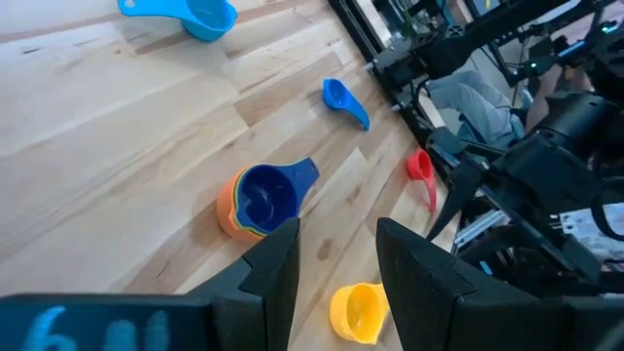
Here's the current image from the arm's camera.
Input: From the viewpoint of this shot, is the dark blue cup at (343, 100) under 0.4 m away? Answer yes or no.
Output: no
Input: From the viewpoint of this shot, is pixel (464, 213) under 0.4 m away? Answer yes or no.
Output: no
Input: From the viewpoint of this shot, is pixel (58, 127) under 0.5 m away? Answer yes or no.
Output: yes
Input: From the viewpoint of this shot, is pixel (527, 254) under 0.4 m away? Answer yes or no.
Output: no
